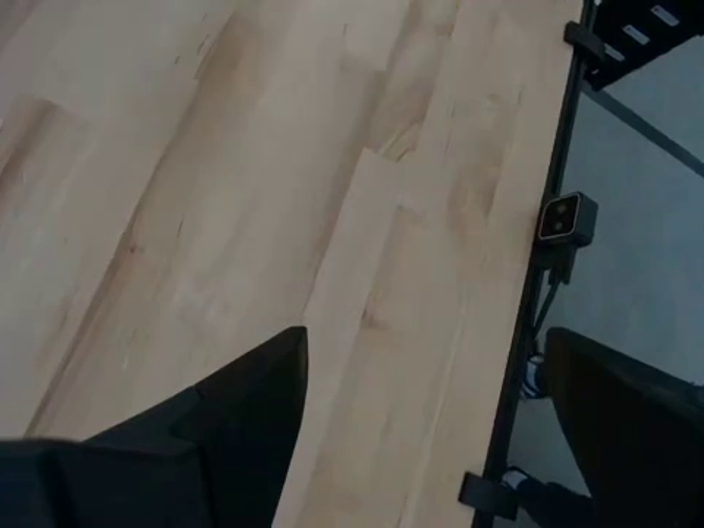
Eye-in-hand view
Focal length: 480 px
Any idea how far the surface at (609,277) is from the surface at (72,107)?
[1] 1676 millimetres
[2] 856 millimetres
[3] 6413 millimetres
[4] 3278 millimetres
1

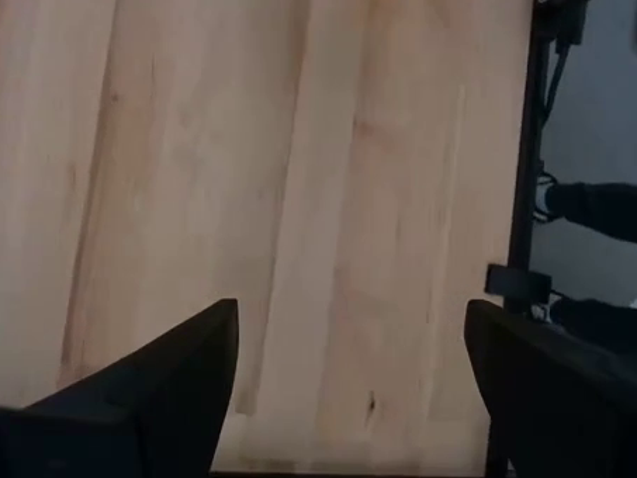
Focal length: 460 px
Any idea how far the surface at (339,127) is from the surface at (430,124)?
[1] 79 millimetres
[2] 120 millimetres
1

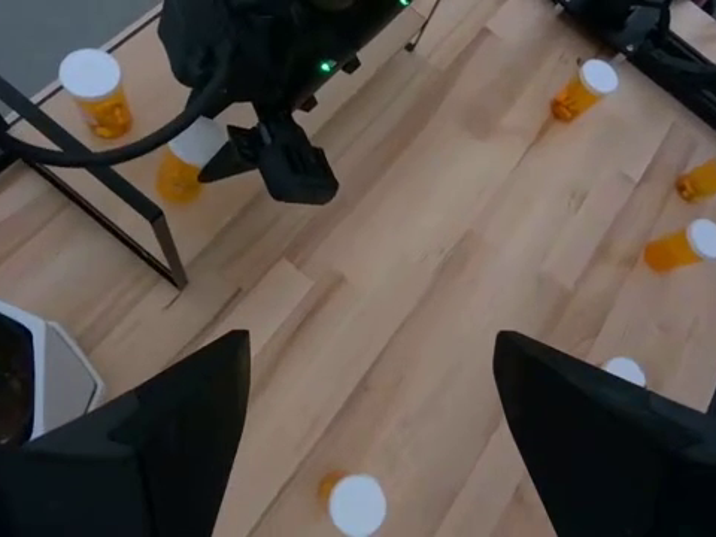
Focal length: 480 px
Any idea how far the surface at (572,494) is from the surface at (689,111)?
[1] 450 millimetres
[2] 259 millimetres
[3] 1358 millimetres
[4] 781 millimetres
4

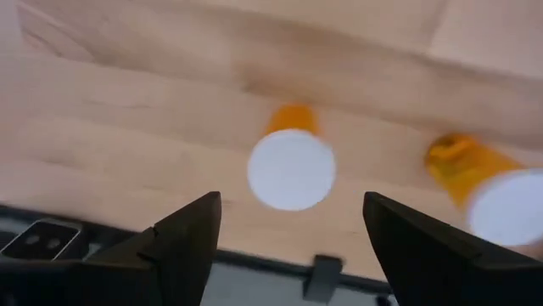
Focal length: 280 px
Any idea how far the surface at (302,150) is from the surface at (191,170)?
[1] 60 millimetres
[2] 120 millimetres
2

